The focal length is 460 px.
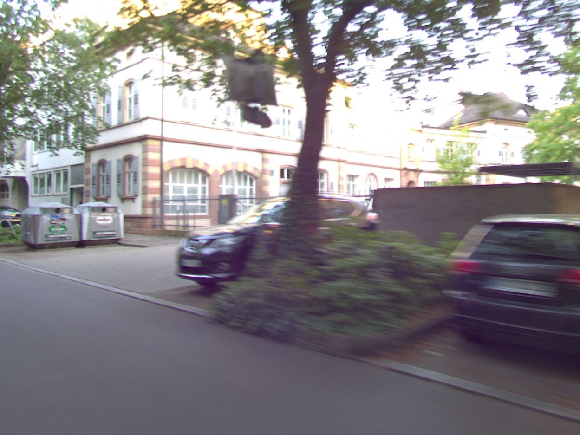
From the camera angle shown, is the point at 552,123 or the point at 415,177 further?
the point at 415,177

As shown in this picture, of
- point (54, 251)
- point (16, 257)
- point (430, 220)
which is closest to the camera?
point (430, 220)

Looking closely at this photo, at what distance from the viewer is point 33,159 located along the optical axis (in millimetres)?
33490

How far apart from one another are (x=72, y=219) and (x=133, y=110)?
7908 millimetres

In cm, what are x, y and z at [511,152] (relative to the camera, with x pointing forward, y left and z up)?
(4247, -2110, 605)

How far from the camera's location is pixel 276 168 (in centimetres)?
2718

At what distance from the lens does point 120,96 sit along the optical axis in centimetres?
2349

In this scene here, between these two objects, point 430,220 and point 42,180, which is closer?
point 430,220

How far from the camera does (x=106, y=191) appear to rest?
24.7 m

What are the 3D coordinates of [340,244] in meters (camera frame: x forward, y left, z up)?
(6.34, -0.71, -0.36)

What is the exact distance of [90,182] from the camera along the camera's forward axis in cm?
2628

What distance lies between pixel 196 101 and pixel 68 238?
9.59 metres

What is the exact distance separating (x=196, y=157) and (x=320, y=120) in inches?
698

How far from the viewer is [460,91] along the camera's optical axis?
9.68 m

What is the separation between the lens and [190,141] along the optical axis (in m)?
23.1

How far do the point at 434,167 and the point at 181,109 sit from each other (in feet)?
81.7

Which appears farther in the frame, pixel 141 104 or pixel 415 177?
pixel 415 177

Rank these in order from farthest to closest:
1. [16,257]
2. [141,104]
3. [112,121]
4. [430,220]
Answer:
[112,121], [141,104], [16,257], [430,220]

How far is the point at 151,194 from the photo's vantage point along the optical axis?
21.7 metres

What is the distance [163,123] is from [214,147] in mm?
2994

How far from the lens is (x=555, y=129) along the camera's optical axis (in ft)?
92.7

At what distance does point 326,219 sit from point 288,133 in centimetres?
2297

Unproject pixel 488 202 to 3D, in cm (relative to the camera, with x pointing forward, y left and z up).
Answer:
(1037, -458, 33)
